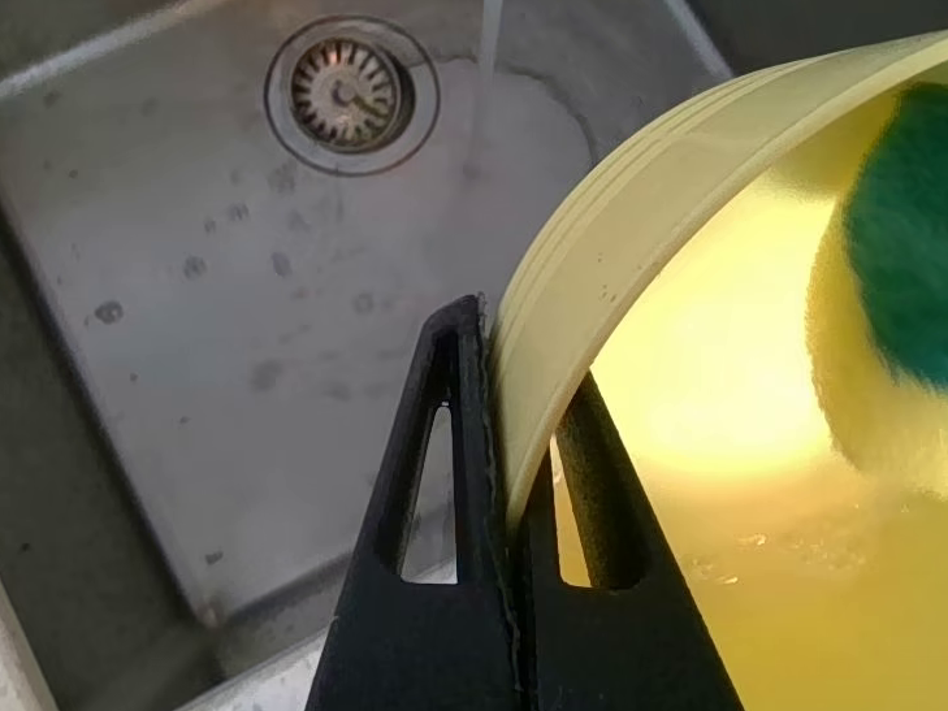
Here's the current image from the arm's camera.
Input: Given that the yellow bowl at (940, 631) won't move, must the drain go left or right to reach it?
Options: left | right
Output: right
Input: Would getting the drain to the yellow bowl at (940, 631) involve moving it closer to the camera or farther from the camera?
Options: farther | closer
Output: closer
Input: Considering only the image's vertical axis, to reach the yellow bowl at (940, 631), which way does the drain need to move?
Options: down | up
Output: down
